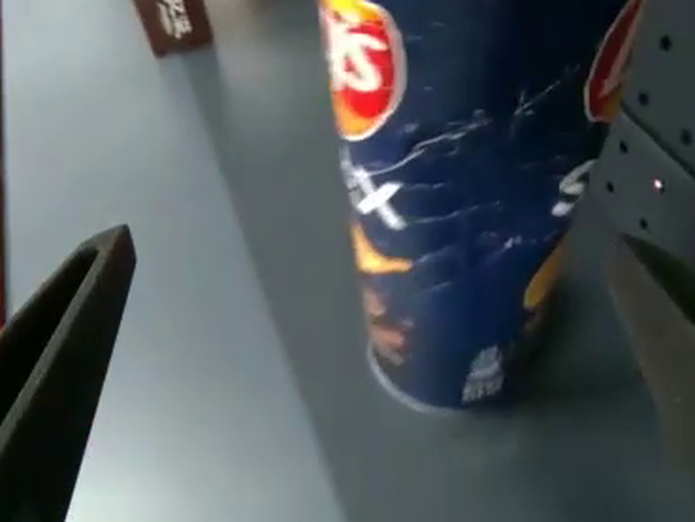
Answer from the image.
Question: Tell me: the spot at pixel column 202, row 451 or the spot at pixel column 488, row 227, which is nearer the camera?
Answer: spot at pixel column 488, row 227

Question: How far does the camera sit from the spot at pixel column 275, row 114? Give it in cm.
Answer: 37.7

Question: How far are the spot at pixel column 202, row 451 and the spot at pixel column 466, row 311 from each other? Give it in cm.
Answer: 13.1

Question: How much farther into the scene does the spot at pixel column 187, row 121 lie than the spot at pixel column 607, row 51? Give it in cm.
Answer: 25.5

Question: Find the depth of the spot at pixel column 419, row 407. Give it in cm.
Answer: 25.8

